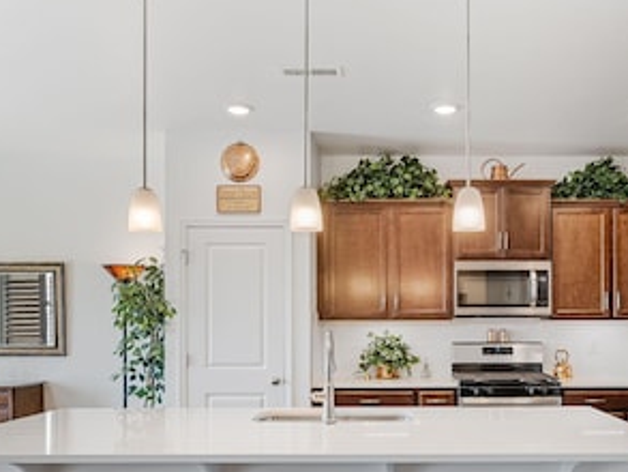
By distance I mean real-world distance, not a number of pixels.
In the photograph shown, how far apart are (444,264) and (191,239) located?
1.86m

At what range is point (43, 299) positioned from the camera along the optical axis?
622cm

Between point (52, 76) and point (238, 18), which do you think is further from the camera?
point (52, 76)

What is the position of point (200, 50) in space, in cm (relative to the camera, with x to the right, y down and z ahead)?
(-54, -92, 380)

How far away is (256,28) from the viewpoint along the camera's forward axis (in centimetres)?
351

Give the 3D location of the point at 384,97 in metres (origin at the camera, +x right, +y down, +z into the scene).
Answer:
(0.45, -0.83, 4.38)

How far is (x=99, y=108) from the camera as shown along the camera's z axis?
16.0 ft

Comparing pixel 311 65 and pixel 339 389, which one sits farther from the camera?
pixel 339 389

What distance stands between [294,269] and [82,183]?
7.15 feet

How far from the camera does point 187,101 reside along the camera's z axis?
465 cm

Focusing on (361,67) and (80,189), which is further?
(80,189)

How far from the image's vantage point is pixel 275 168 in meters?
5.26

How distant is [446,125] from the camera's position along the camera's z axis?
4893mm

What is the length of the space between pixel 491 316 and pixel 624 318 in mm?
1053

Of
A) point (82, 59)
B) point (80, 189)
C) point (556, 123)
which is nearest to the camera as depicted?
point (82, 59)

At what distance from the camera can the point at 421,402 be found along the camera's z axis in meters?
4.95

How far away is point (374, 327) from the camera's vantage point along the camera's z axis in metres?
5.64

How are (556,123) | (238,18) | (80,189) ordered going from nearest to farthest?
(238,18), (556,123), (80,189)

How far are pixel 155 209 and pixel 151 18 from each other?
90cm

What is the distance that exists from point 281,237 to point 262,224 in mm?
163

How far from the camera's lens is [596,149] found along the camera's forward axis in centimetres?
545

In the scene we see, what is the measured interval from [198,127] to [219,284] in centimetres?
111

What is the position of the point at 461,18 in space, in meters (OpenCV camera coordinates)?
(0.68, -0.97, 3.23)
